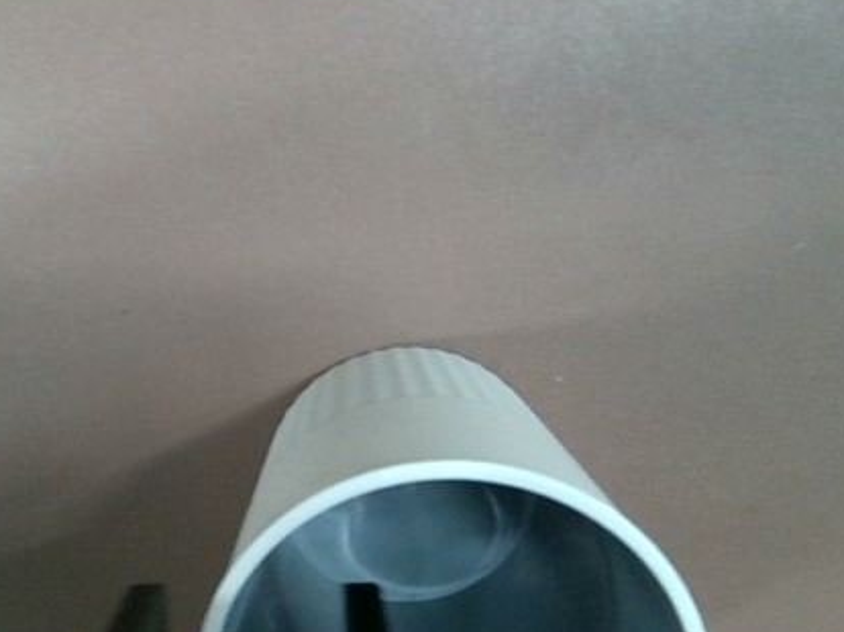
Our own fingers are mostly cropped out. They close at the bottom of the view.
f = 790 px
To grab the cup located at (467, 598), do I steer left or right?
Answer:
Right.
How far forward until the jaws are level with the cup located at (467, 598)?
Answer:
4.6 centimetres.
